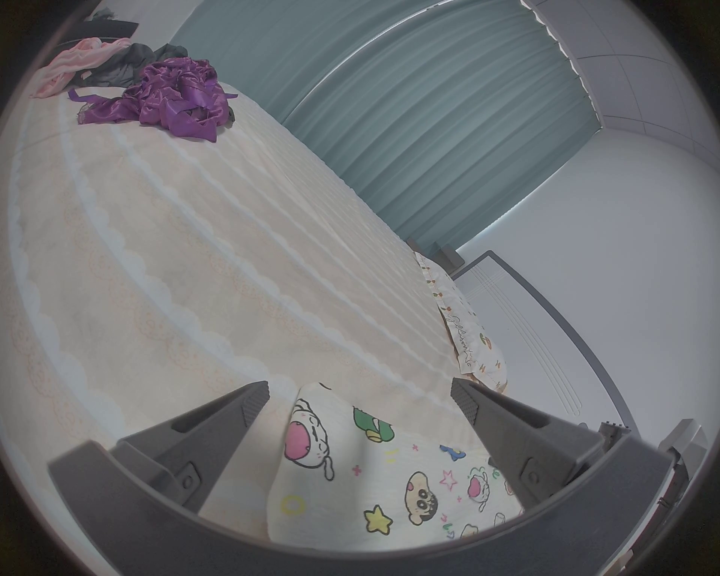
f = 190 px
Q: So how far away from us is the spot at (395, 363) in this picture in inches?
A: Depth: 10.6 inches.
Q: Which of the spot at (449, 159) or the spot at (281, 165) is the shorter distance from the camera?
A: Pretty sure it's the spot at (281, 165).
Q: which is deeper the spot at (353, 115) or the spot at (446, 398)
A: I'd go with the spot at (353, 115).
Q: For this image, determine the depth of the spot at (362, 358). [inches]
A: About 8.7 inches from the camera.
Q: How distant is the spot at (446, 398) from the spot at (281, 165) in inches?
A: The distance is about 24.8 inches.
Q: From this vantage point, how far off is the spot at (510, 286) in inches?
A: 37.5 inches, roughly.
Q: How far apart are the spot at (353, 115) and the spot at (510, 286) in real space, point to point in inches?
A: 57.1 inches or so.
